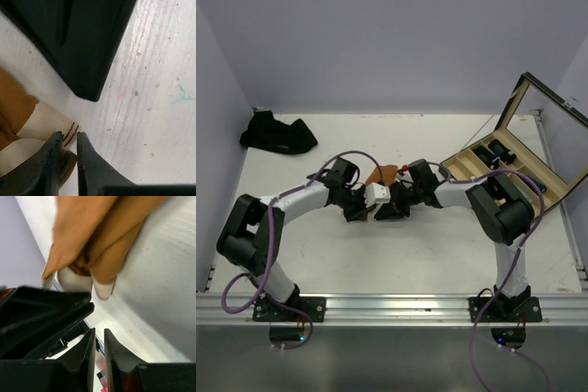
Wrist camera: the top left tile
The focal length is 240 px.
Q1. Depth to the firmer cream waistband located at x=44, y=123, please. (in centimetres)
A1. 15.0

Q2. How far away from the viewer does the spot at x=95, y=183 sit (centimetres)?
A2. 7.5

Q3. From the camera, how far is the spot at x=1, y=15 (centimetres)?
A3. 15.1

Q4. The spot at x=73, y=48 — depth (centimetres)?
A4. 10.0

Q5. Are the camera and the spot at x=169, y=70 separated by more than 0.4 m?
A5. No.

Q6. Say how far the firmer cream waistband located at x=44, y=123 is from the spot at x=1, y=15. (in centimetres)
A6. 7.7

